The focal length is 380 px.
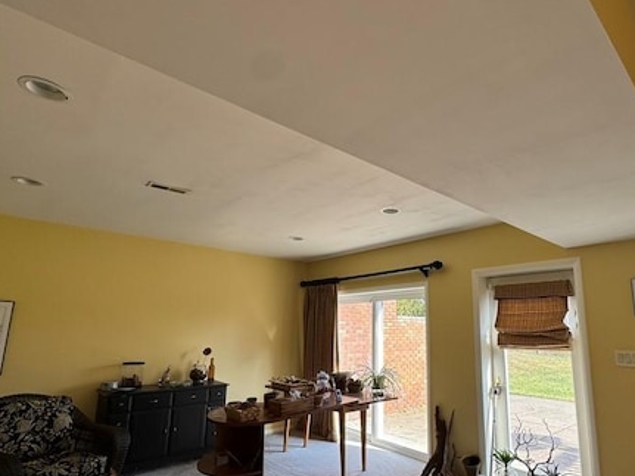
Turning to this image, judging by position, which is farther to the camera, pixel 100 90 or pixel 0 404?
pixel 0 404

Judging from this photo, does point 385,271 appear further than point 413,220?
Yes

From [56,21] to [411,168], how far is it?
1.23 metres

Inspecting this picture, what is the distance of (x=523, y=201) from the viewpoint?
2007mm

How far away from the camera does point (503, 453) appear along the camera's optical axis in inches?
124

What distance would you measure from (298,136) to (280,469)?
3.40m

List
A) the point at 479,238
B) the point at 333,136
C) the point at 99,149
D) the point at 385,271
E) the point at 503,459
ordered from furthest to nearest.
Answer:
the point at 385,271
the point at 479,238
the point at 503,459
the point at 99,149
the point at 333,136

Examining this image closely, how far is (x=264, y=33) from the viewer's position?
979 mm

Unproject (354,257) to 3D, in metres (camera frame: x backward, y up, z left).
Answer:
(-5.16, -0.28, -0.54)

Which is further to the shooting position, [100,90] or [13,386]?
[13,386]

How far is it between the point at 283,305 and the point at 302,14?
4994 millimetres

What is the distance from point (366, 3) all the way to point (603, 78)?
2.40 ft

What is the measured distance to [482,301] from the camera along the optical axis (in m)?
3.60

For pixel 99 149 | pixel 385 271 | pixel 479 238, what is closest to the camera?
pixel 99 149

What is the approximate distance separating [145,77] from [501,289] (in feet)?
10.7

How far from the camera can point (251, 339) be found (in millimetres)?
5282

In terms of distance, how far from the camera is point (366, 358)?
4876 millimetres

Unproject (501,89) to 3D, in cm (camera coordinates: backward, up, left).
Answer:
(-113, 44, -56)

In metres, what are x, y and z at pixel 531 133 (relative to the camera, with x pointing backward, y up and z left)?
(-1.35, 0.38, -0.79)

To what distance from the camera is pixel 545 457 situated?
298 centimetres

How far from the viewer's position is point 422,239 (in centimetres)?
428

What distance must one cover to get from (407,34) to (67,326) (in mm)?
4409

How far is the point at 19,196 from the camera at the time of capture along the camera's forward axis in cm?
343
